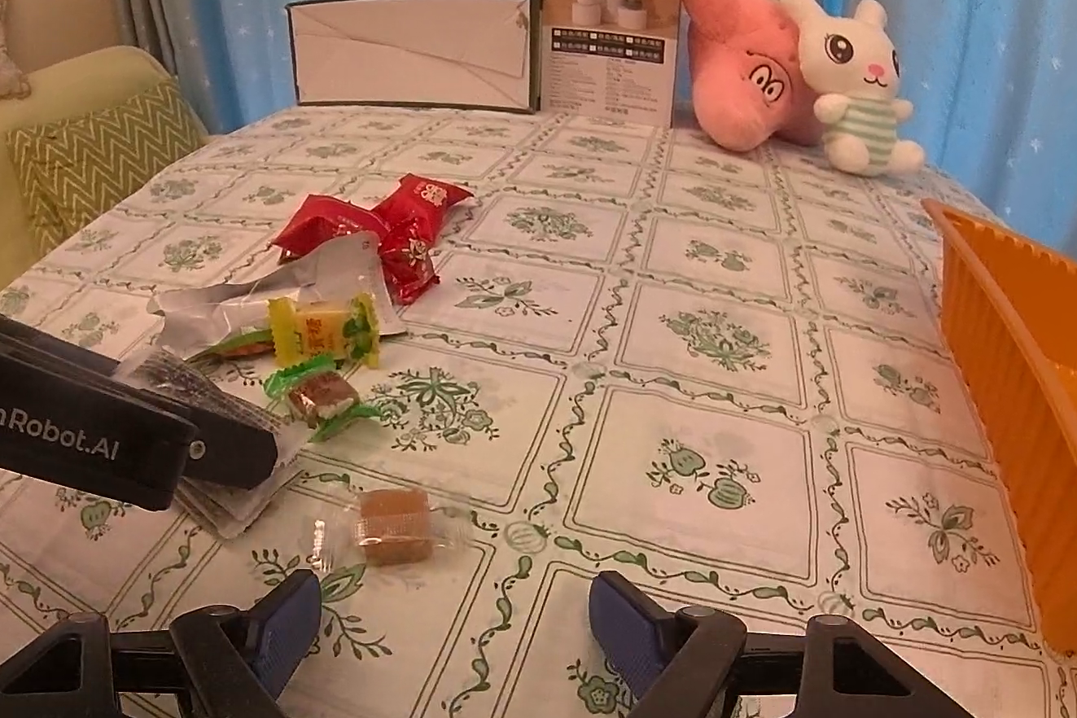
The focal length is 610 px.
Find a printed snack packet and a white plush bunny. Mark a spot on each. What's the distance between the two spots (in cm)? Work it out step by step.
Printed snack packet: pixel (340, 330), depth: about 23.8 cm
White plush bunny: pixel (847, 54), depth: about 37.6 cm
Difference in the image plane: about 49.3 cm
Depth difference = 37.6 - 23.8 = 13.8 cm
Straight-line distance = sqrt(difference in the image plane^2 + depth difference^2) = sqrt(49.3^2 + 13.8^2) = 51.2 cm
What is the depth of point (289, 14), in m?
0.54
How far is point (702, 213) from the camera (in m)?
0.35
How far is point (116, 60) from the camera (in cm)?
104.2
